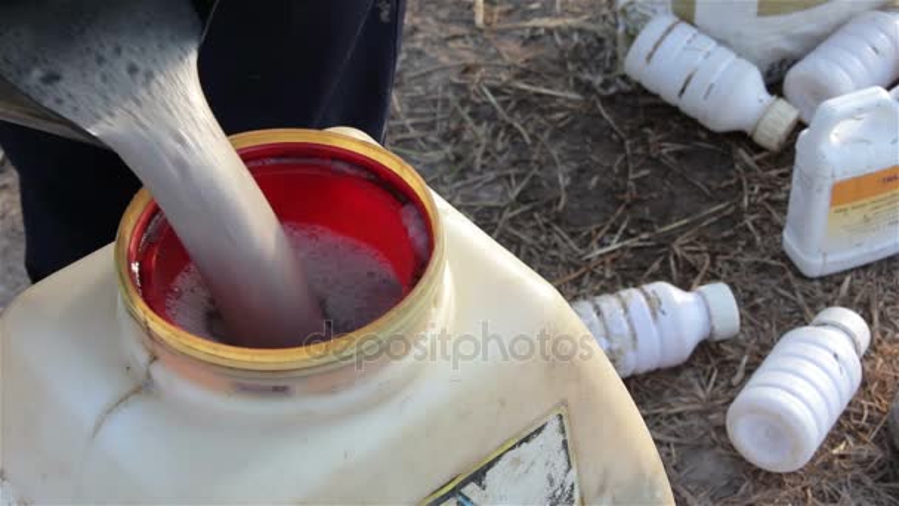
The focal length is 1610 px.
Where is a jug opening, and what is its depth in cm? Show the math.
Position in the image: (306, 216)
Edge pixels: (120, 270), (431, 207)
Size in the image = sqrt((431 - 120)**2 + (270 - 207)**2) = 317 px
True size ~ 16.0 cm
Distance = focal length * true size / size in the image = 1610 * 16.0 / 317 = 81.3 cm
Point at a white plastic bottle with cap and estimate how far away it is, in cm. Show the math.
Position in the image: (708, 82)
Edge pixels: (638, 37), (790, 132)
Size in the image = sqrt((790 - 638)**2 + (132 - 37)**2) = 179 px
True size ~ 15.9 cm
Distance = focal length * true size / size in the image = 1610 * 15.9 / 179 = 143.0 cm
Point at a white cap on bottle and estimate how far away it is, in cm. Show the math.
Position in the image: (720, 309)
Edge pixels: (713, 283), (728, 338)
Size in the image = sqrt((728 - 713)**2 + (338 - 283)**2) = 57 px
True size ~ 4.3 cm
Distance = focal length * true size / size in the image = 1610 * 4.3 / 57 = 121.5 cm
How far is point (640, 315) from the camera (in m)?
1.204
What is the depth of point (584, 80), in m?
1.542
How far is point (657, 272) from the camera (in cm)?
132.4
